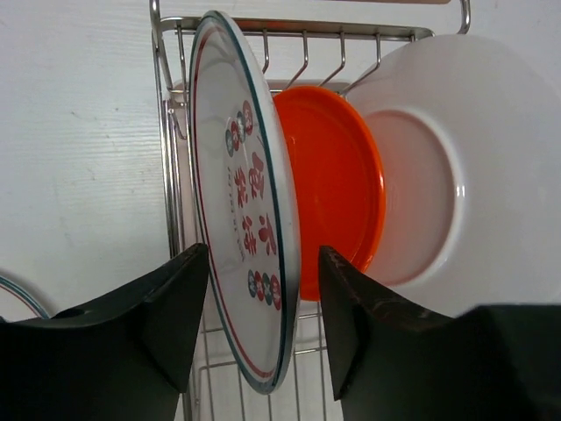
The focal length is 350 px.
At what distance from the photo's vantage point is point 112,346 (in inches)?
2.39

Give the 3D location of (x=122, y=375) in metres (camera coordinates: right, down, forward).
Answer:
(-0.028, 0.030, 0.063)

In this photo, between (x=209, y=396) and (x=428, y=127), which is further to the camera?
(x=209, y=396)

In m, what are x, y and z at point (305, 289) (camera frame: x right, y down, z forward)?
(0.022, 0.053, 0.241)

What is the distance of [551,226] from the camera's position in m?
0.15

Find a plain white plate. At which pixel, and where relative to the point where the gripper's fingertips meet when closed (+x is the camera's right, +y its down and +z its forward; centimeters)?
(429, 175), offset (8.8, -3.7, 3.2)

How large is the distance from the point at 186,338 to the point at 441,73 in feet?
0.60

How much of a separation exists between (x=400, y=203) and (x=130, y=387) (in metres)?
0.17

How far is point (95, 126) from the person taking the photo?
30.5cm

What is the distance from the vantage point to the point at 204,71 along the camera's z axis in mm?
200

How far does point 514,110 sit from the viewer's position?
0.16 m

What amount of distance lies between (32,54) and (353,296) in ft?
1.13

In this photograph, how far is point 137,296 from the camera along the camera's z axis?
3.45 inches

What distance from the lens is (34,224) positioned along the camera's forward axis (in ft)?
0.98

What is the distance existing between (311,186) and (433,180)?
0.08 metres

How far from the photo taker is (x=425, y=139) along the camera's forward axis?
0.18 meters

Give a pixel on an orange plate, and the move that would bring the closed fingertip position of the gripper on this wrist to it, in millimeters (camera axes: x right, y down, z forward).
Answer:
(337, 201), offset (46, -25, 69)

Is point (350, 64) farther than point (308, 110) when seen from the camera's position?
Yes

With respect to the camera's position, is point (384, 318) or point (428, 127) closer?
point (384, 318)

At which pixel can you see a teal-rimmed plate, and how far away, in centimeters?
(245, 218), 21.3 centimeters
